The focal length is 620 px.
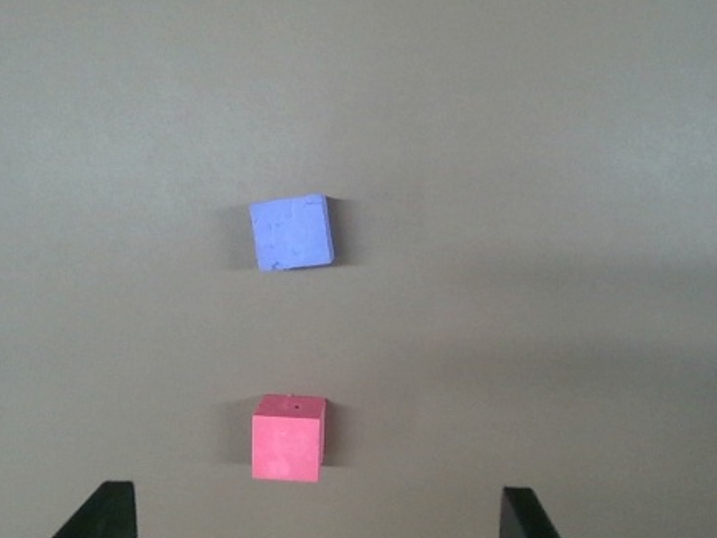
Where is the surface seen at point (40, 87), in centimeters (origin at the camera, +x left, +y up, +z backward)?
(29.3, 16.8, -57.2)

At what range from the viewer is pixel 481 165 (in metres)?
0.571

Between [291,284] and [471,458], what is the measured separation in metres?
0.244

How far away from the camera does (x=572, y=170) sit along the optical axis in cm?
57.0

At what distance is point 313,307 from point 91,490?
29.4cm

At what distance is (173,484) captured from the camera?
0.609 meters

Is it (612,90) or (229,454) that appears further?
(229,454)

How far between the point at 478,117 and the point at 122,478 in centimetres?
49.1

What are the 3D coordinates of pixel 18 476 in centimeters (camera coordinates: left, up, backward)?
(34.2, -20.9, -61.1)

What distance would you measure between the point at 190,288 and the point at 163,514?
0.233 m

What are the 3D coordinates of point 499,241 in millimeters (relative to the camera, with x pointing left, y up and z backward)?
(-131, 25, -578)

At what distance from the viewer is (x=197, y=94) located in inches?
22.45

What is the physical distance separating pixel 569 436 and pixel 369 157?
0.330 meters

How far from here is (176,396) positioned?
0.599 meters

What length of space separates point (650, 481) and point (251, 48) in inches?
22.10

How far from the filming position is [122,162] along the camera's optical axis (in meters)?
0.578

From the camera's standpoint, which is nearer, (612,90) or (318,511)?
(612,90)

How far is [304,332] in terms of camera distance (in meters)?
0.591

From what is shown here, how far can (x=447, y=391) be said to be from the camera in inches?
23.37

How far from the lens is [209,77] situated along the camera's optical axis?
0.569 m
